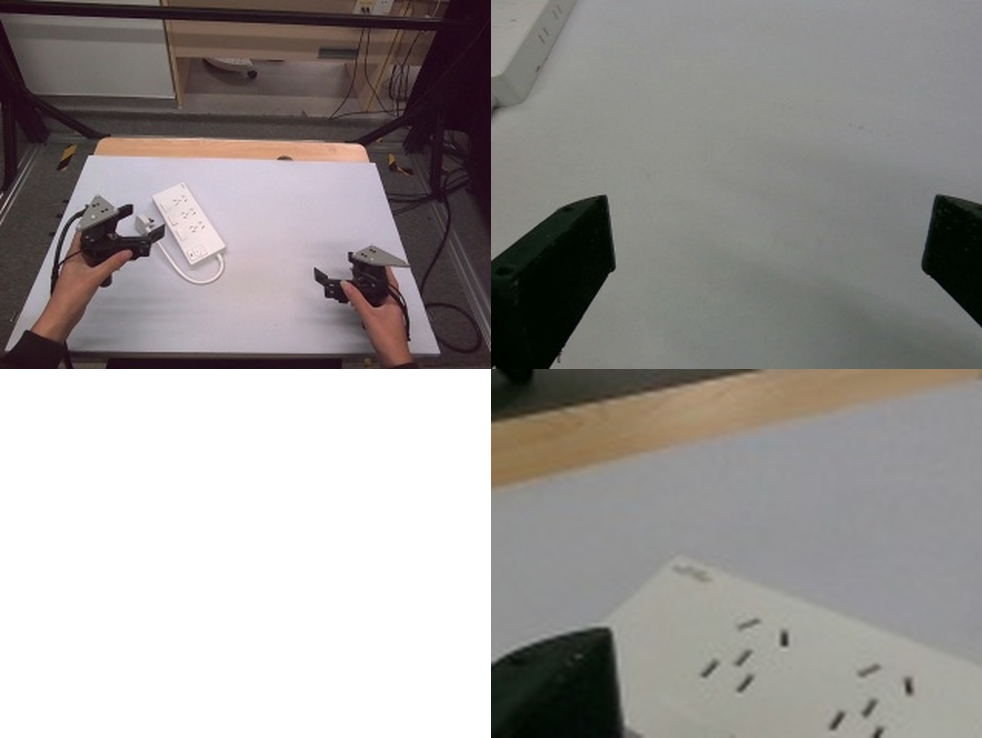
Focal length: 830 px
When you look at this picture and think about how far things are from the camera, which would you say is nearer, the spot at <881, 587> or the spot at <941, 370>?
The spot at <881, 587>.
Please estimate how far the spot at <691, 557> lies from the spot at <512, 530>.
7.5 centimeters.
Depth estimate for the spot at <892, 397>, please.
49.4 centimeters.
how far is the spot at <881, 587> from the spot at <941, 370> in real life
24.6 centimeters.
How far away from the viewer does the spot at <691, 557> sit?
34.7 centimeters.
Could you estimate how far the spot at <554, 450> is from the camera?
45.0 centimeters.
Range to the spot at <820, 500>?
37.7 centimeters.
